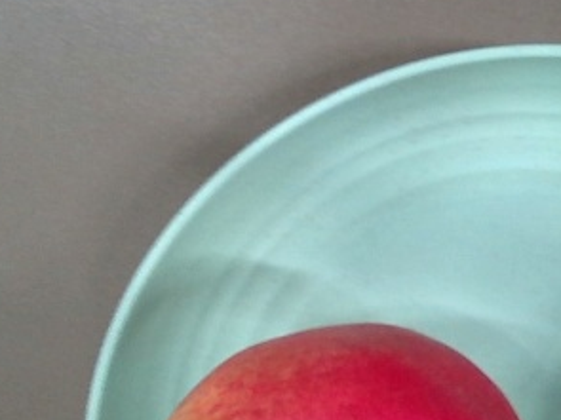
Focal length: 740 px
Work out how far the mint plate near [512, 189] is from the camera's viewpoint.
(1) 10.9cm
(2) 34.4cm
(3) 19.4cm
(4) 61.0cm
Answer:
3
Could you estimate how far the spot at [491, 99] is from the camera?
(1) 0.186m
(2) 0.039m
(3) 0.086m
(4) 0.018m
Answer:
1
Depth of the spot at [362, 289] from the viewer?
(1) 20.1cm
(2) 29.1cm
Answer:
1
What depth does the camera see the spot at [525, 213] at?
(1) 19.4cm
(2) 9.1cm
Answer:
1
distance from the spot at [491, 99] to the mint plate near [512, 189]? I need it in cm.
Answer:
2.5cm
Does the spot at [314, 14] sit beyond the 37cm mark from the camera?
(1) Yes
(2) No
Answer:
2
